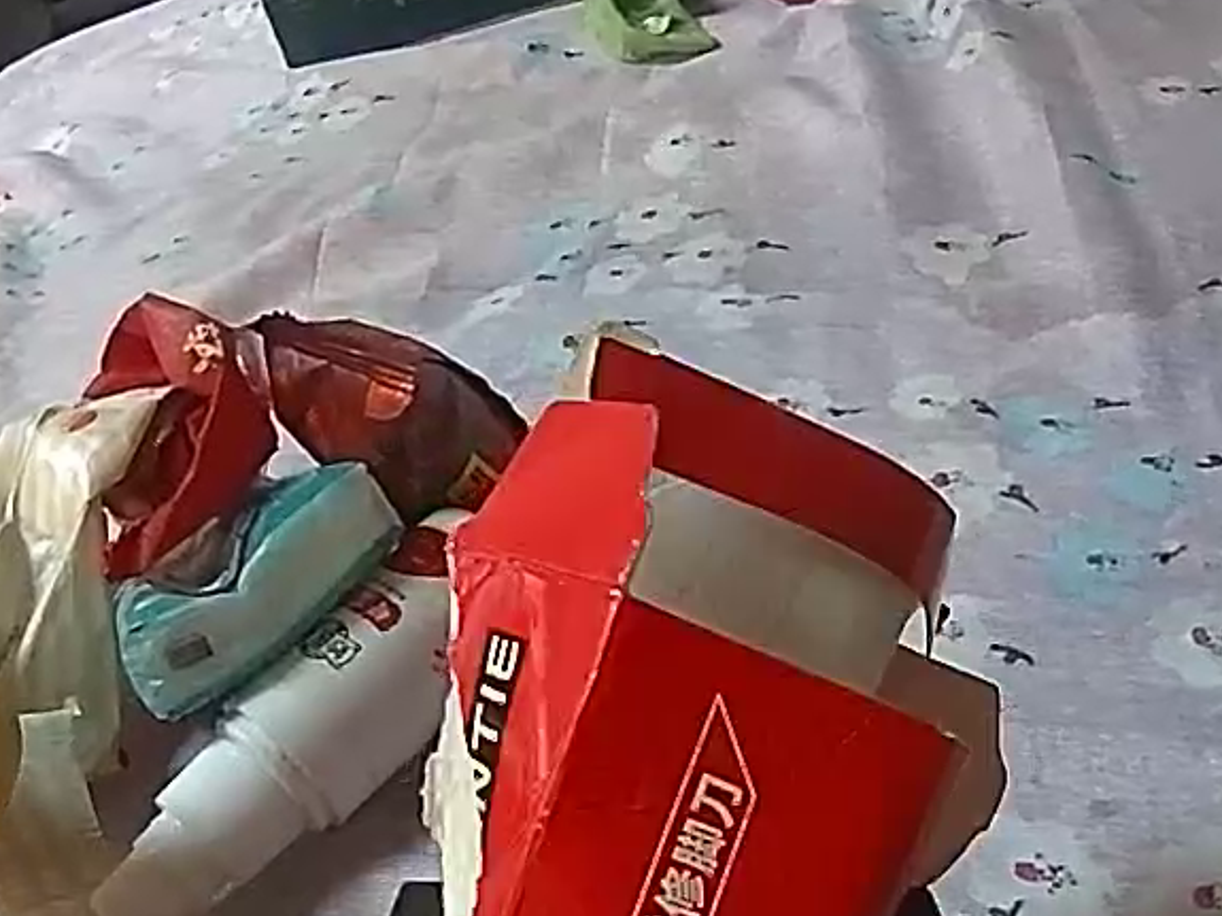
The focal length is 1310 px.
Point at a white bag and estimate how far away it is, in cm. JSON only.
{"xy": [32, 549], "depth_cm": 24.5}
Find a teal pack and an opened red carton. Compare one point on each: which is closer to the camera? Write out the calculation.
Teal pack: pixel (241, 589), depth ≈ 21.5 cm
Opened red carton: pixel (679, 815), depth ≈ 9.5 cm
Depths: 9.5 < 21.5
Answer: opened red carton
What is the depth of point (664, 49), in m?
0.454
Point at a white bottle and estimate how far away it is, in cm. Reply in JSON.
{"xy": [298, 751], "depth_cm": 21.2}
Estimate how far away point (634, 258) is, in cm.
35.0
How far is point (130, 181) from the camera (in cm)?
52.7
